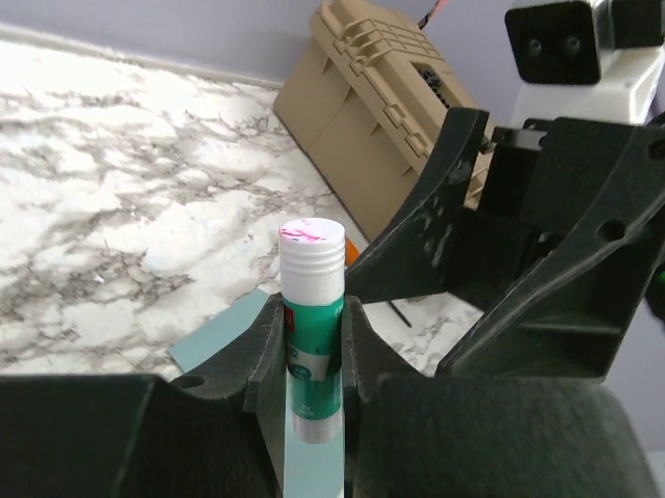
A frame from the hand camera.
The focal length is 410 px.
- how far is it point (461, 36) to point (323, 77)
Give it in centimeters.
- 35.5 cm.
- What's the 3D distance point (253, 460) to point (153, 333) (centimeters)?
- 36.2 cm.
- I'd like to know the distance between point (258, 97) and point (458, 126). Give it in centimeters.
- 56.2 cm.
- What is the distance between the camera and point (153, 333) (centimeters)?
- 38.2 cm.
